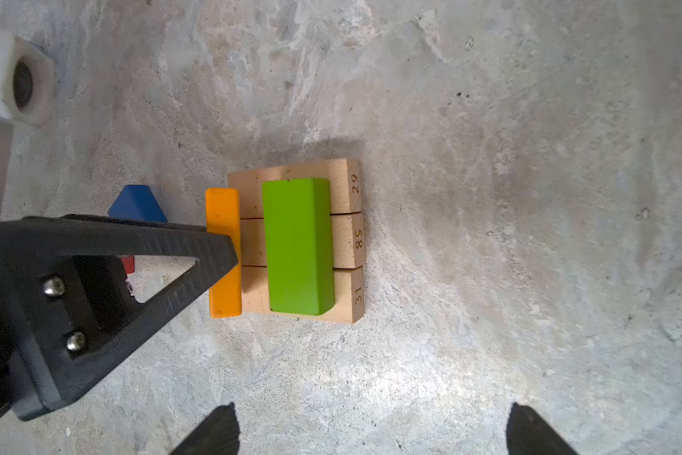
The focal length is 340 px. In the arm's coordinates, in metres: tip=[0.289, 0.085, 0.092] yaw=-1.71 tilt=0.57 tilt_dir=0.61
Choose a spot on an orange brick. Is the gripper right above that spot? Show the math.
Orange brick: at (224, 209)
Spot straight below the gripper: (432, 331)
Error right in the picture ≈ -0.091 m
Error up in the picture ≈ 0.057 m
Picture right, in the arm's axes = (cos(yaw), sin(yaw)) = (cos(-1.71), sin(-1.71)) = (-0.139, -0.990)
Picture up, in the arm's axes = (-sin(yaw), cos(yaw)) = (0.990, -0.139)
Move = error right · picture right + error up · picture up = -0.091 · (-0.139, -0.990) + 0.057 · (0.990, -0.139) = (0.069, 0.082) m
New position = tip + move = (0.289, 0.085) + (0.069, 0.082) = (0.358, 0.167) m
Length of the move = √(0.069² + 0.082²) = 0.107 m
Lined up (within 0.02 m)? 0.107 ≥ 0.02, so no
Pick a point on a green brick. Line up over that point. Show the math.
Green brick: at (298, 247)
Spot straight below the gripper: (432, 331)
Error right in the picture ≈ -0.056 m
Error up in the picture ≈ 0.040 m
Picture right, in the arm's axes = (cos(yaw), sin(yaw)) = (cos(-1.71), sin(-1.71)) = (-0.139, -0.990)
Picture up, in the arm's axes = (-sin(yaw), cos(yaw)) = (0.990, -0.139)
Move = error right · picture right + error up · picture up = -0.056 · (-0.139, -0.990) + 0.040 · (0.990, -0.139) = (0.047, 0.050) m
New position = tip + move = (0.289, 0.085) + (0.047, 0.050) = (0.336, 0.135) m
Length of the move = √(0.047² + 0.050²) = 0.069 m
Lined up before the move (within 0.02 m)? 0.069 ≥ 0.02, so no
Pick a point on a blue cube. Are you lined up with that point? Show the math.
Blue cube: at (136, 204)
Spot straight below the gripper: (432, 331)
Error right in the picture ≈ -0.192 m
Error up in the picture ≈ 0.060 m
Picture right, in the arm's axes = (cos(yaw), sin(yaw)) = (cos(-1.71), sin(-1.71)) = (-0.139, -0.990)
Picture up, in the arm's axes = (-sin(yaw), cos(yaw)) = (0.990, -0.139)
Move = error right · picture right + error up · picture up = -0.192 · (-0.139, -0.990) + 0.060 · (0.990, -0.139) = (0.086, 0.182) m
New position = tip + move = (0.289, 0.085) + (0.086, 0.182) = (0.375, 0.267) m
Length of the move = √(0.086² + 0.182²) = 0.201 m
Lined up (within 0.02 m)? 0.201 ≥ 0.02, so no
